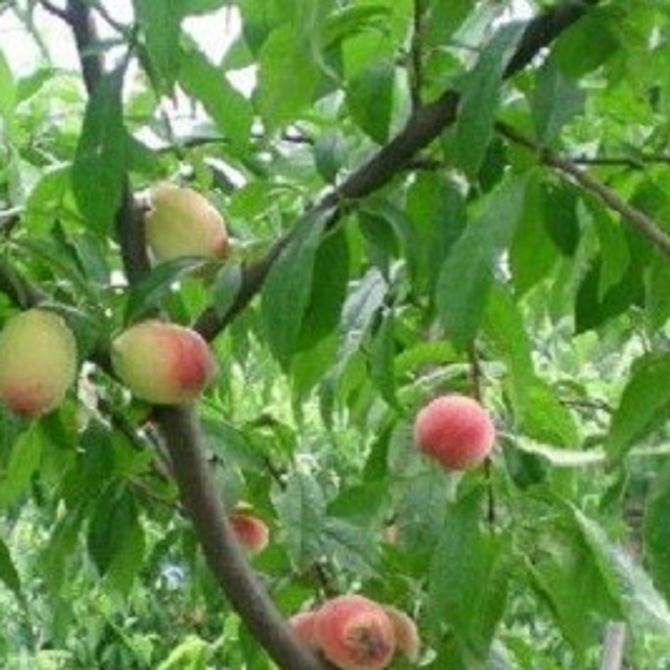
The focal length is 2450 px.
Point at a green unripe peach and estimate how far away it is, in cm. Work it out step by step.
Pixel: (33, 362)
Edge pixels: (23, 415), (41, 309)
Apparent size = sqrt((41 - 23)^2 + (415 - 309)^2) = 108 px
Physical size ≈ 6.2 cm
Distance from the camera = focal length * physical size / apparent size = 2450 * 6.2 / 108 = 140.6 cm
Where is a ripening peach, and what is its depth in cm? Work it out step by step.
Pixel: (164, 362)
Edge pixels: (111, 347), (214, 375)
Apparent size = sqrt((214 - 111)^2 + (375 - 347)^2) = 107 px
Physical size ≈ 6.4 cm
Distance from the camera = focal length * physical size / apparent size = 2450 * 6.4 / 107 = 146.5 cm
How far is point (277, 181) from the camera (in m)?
1.67
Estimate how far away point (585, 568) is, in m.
1.56
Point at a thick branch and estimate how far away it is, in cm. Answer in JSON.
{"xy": [279, 628], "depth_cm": 160.1}
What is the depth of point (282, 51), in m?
1.39
